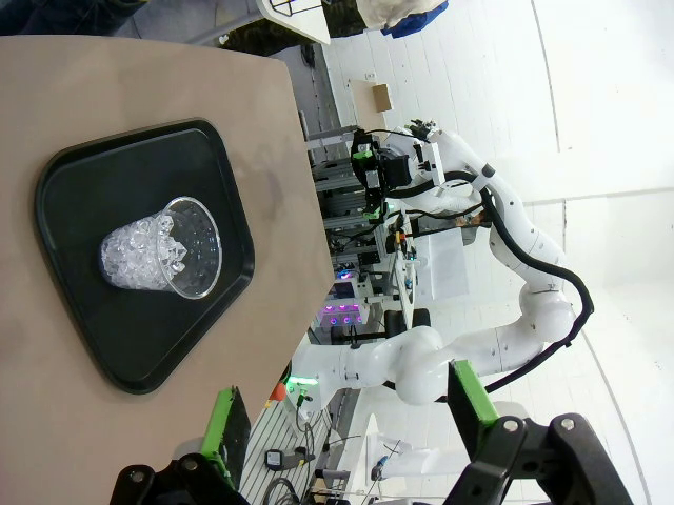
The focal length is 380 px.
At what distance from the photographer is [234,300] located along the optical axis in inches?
21.42

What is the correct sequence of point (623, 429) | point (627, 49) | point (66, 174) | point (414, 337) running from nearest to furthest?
point (66, 174) → point (414, 337) → point (623, 429) → point (627, 49)

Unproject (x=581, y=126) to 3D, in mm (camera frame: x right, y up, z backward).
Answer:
(2632, 1646, -3455)

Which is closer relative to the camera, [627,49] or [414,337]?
[414,337]

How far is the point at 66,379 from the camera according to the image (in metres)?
0.278

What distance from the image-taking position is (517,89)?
349.1 centimetres

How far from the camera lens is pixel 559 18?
2.963m

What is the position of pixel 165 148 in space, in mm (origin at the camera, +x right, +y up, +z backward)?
(-232, 161, -433)

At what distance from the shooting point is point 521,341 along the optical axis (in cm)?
79.1

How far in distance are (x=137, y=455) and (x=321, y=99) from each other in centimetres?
427.3

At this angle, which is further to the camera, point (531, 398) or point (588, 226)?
point (588, 226)

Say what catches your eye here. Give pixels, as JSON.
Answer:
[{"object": "iced cup", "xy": [163, 254]}]

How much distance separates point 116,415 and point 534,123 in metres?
4.405

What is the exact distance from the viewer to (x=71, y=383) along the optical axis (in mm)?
282

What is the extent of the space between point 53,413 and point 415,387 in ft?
2.331

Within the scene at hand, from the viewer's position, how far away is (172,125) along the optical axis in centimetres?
42.7

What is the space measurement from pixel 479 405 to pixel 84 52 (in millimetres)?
465

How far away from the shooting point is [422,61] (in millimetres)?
3610
